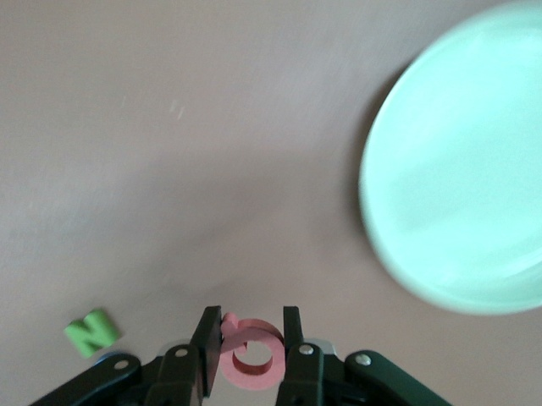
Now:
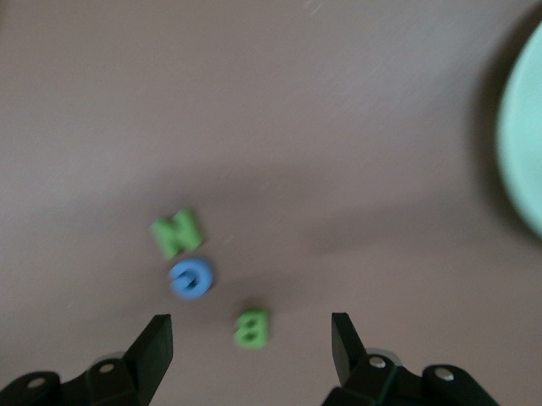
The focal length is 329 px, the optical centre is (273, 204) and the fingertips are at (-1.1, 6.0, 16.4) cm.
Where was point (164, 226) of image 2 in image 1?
[78, 328]
